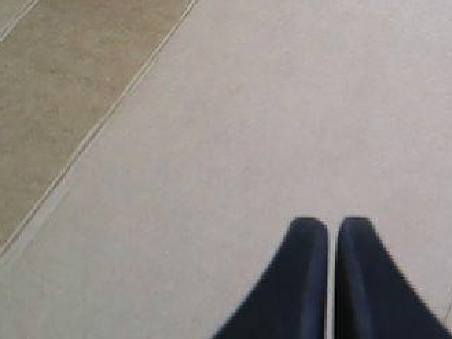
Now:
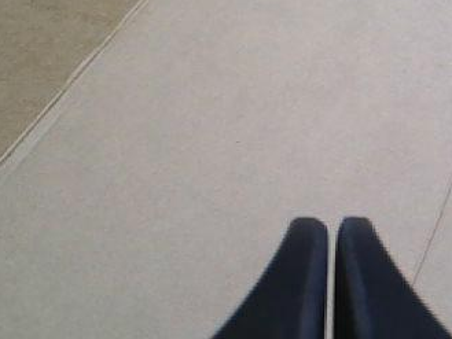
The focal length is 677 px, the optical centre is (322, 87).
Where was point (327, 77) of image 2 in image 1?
[337, 141]
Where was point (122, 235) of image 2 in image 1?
[132, 321]
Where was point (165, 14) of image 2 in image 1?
[171, 75]
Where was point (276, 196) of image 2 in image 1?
hidden
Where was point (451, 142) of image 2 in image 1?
out of view
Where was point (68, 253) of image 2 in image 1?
out of view
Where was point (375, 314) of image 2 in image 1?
on the gripper
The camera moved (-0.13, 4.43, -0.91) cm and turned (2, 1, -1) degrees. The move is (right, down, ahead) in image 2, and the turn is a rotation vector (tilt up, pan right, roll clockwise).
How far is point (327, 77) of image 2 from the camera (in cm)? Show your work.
Match in image 1: (337, 141)
Lens distortion: small
Corrected for the turn = (337, 141) rotated by (-2, -1, 1) degrees = (324, 165)
Shift in y = 165 - 77 = 88 px
Pixels from centre = 165 - 87 = 78 px
Depth = (focal length · move down - pixels from centre · move ahead) / shift = (677 · 4.43 - 78 · (-0.91)) / 88 = (2999.11 - (-70.98)) / 88 = 3070.09 / 88 = 34.9 cm
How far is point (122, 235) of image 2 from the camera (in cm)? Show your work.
Match in image 1: (132, 321)
Lens distortion: small
Corrected for the turn = (132, 321) rotated by (-2, -1, 1) degrees = (112, 346)
Shift in y = 346 - 235 = 111 px
Pixels from centre = 346 - 87 = 259 px
Depth = (focal length · move down - pixels from centre · move ahead) / shift = (677 · 4.43 - 259 · (-0.91)) / 111 = (2999.11 - (-235.69)) / 111 = 3234.8 / 111 = 29.1 cm
